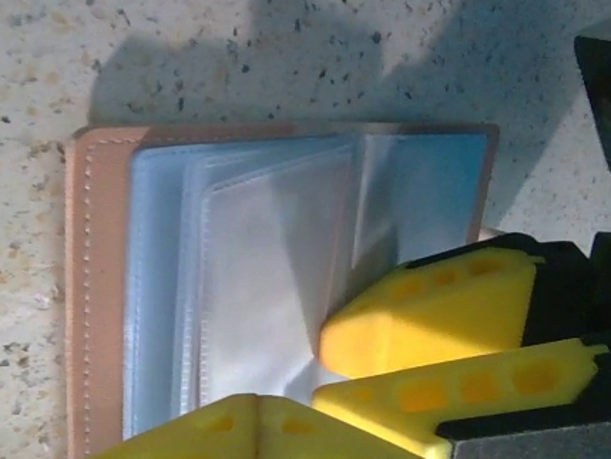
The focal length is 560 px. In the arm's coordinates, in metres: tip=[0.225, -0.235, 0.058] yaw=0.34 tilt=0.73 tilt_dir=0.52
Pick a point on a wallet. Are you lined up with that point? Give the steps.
Wallet: pixel (218, 238)
Where the gripper would land if it went straight down: (131, 328)
Error right in the image ~ 0.023 m
Error up in the image ~ 0.016 m
Image right, in the arm's axes = (cos(yaw), sin(yaw)) = (cos(0.34), sin(0.34)) = (0.943, 0.333)
Image up, in the arm's axes = (-sin(yaw), cos(yaw)) = (-0.333, 0.943)
Move = error right * image right + error up * image up = 0.023 * (0.943, 0.333) + 0.016 * (-0.333, 0.943) = (0.016, 0.023) m
Target = tip + move = (0.225, -0.235) + (0.016, 0.023) = (0.241, -0.212) m
Distance to move = sqrt(0.016**2 + 0.023**2) = 0.028 m
Lined up (within 0.02 m)? 0.028 >= 0.02, so no
